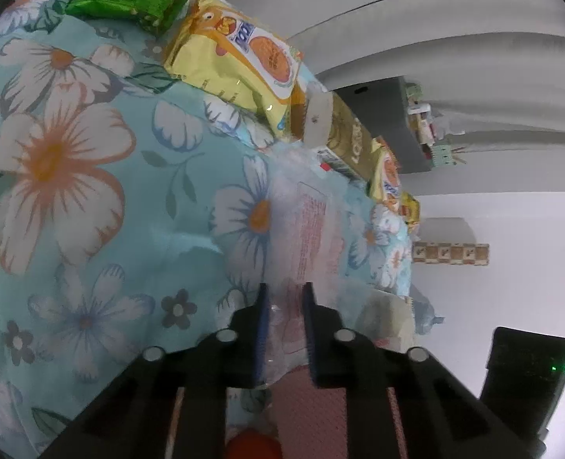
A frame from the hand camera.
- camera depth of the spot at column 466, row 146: 1113mm.
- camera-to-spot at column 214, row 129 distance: 92mm.
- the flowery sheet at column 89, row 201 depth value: 57mm.
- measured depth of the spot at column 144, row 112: 69mm.
